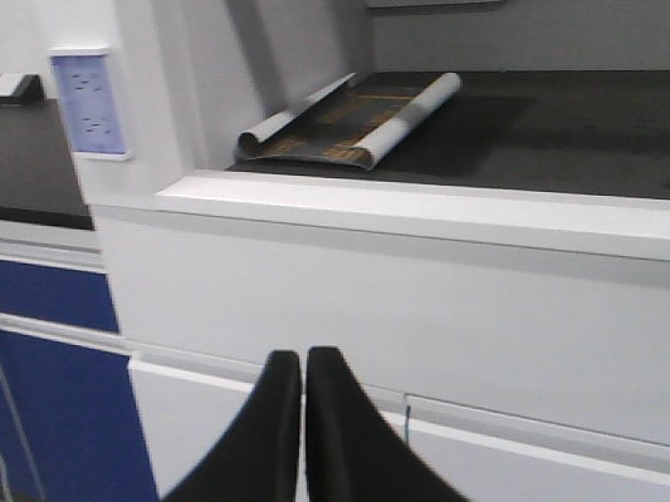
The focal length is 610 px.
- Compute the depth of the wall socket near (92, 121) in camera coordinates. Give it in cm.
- 63.2 centimeters
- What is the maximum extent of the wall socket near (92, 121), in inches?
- 4.1 inches
